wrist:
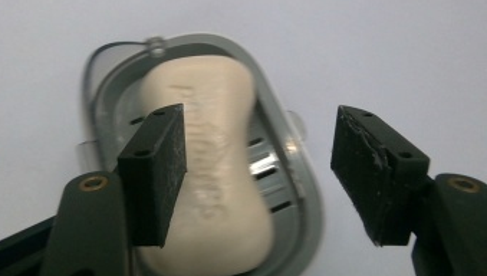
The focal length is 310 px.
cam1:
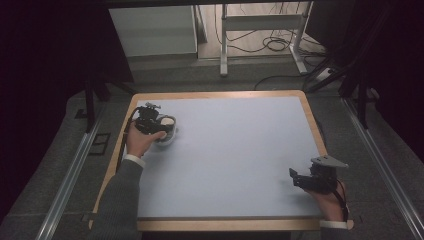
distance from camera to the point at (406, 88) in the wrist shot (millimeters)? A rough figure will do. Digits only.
212
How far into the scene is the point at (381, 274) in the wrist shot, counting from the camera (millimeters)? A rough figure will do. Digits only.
169
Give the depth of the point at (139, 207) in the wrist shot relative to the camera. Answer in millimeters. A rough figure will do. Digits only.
75
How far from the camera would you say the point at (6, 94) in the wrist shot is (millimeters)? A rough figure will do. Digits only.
180
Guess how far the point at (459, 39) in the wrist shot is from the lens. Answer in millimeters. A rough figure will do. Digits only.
231
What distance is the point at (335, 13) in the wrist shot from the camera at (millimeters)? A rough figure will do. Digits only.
228
